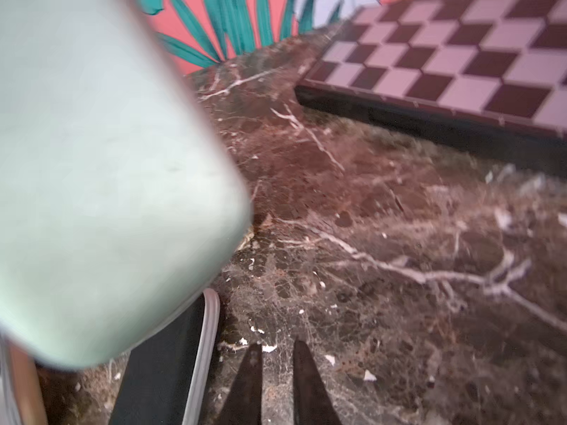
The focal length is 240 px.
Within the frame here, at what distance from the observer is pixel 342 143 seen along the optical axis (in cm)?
28.2

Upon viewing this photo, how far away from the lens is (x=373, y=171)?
0.25 meters

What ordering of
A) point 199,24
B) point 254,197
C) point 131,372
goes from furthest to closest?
point 199,24 > point 254,197 > point 131,372

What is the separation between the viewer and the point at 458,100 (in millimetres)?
214

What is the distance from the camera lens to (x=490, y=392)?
0.484 ft

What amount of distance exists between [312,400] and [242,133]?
0.36 meters

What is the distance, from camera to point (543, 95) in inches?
7.40

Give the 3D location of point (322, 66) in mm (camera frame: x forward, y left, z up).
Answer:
(317, -50, 177)

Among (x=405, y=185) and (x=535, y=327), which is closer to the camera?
(x=535, y=327)

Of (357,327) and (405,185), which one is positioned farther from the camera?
(405,185)

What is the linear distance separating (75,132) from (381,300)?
206 millimetres

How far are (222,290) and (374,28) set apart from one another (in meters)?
0.35

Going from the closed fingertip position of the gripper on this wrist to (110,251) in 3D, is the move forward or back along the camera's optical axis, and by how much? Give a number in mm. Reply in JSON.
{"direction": "back", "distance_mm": 43}

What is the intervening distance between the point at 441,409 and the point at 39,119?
0.739ft

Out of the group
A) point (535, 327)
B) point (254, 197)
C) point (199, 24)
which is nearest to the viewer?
point (535, 327)

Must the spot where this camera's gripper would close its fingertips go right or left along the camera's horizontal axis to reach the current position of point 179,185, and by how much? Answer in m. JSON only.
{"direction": "left", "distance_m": 0.021}

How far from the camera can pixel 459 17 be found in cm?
25.7

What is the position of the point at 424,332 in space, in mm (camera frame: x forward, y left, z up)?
(173, -100, -80)

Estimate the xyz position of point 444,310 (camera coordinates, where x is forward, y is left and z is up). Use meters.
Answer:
(0.174, -0.115, -0.065)

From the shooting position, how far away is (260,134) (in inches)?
13.96

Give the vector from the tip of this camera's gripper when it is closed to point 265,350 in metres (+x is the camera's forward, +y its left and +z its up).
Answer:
(0.116, 0.013, -0.063)

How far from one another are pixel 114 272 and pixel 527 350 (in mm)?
221

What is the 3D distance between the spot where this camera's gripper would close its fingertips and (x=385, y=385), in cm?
12.1

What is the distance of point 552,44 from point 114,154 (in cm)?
31.7

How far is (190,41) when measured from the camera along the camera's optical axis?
0.53m

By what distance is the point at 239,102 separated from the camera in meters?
0.42

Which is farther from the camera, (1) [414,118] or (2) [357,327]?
(1) [414,118]
